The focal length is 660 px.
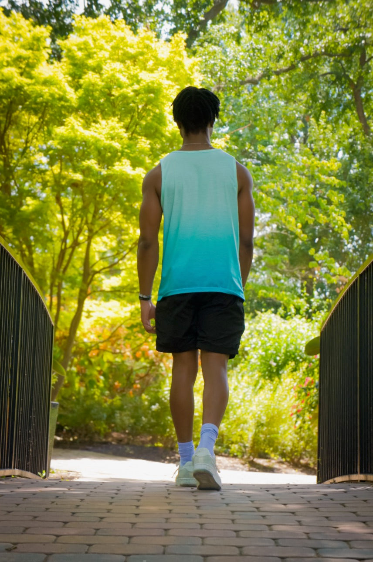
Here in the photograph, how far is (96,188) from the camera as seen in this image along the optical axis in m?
8.76

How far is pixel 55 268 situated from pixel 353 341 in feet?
20.8

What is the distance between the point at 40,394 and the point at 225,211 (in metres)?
2.83

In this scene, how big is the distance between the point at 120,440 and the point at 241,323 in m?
8.36

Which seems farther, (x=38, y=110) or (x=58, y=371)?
(x=38, y=110)

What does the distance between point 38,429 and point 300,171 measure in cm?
1436

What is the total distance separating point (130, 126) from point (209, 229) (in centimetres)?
632

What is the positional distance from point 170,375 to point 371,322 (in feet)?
26.0

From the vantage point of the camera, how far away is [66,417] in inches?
421

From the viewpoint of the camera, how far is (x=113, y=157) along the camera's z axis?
858cm

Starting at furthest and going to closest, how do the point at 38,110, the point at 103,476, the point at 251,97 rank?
1. the point at 251,97
2. the point at 38,110
3. the point at 103,476

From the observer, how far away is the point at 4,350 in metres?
3.88

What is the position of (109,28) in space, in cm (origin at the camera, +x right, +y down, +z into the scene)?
(-109, -357, 934)

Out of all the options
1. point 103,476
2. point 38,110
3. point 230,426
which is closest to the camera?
point 103,476

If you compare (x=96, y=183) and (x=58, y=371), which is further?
(x=96, y=183)

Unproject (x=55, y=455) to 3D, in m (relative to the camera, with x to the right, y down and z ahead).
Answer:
(-1.76, 2.34, 8.88)

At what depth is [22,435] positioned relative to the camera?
446 centimetres

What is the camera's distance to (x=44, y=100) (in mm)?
8406

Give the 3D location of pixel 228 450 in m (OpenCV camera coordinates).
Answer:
(0.66, 2.69, 10.52)

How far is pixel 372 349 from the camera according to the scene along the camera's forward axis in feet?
12.4

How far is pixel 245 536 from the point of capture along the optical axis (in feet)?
6.37

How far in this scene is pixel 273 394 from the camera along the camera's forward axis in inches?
420

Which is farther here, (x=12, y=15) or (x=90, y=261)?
(x=90, y=261)
